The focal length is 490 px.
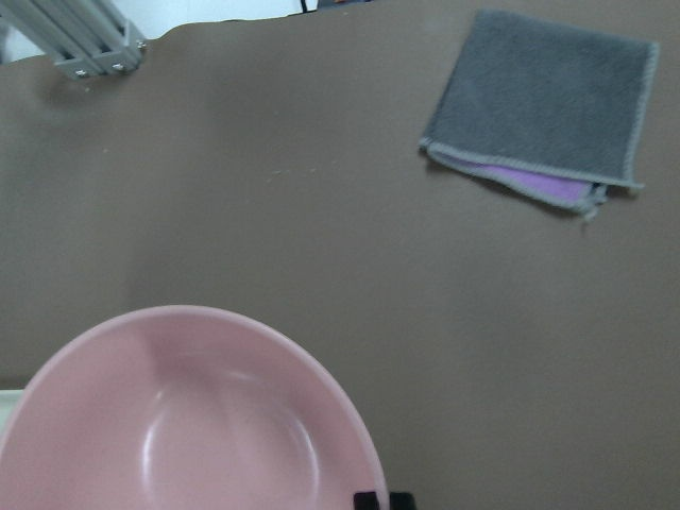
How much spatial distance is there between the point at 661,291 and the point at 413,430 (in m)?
0.17

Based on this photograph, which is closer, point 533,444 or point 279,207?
point 533,444

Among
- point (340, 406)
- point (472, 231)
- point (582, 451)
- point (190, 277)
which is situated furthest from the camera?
point (190, 277)

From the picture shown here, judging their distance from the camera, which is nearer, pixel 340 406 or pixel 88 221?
pixel 340 406

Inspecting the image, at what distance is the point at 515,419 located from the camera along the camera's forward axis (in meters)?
0.29

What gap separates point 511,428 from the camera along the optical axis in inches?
11.41

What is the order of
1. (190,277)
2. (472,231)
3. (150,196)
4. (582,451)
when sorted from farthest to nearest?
(150,196), (190,277), (472,231), (582,451)

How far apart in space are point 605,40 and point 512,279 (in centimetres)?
17.8

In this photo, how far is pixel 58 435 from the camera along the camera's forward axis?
0.19m

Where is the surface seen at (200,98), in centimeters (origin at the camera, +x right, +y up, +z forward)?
(-11.2, 12.3, 38.9)

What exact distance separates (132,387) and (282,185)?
0.626 ft

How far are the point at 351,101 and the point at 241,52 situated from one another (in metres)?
0.10

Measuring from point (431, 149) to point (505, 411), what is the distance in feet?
0.57

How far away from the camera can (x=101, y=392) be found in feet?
0.65

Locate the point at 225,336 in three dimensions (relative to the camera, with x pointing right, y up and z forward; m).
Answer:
(-0.047, -0.034, 0.199)

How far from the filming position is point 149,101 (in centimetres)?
39.7

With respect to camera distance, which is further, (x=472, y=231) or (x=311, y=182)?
(x=311, y=182)

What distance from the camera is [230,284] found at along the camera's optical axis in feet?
1.13

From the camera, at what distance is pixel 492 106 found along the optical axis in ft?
1.10

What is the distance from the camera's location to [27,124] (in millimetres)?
414

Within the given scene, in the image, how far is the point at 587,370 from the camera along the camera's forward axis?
291 mm

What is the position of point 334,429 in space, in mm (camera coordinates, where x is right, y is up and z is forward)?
(-3, -71, 199)

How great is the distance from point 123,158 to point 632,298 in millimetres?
374
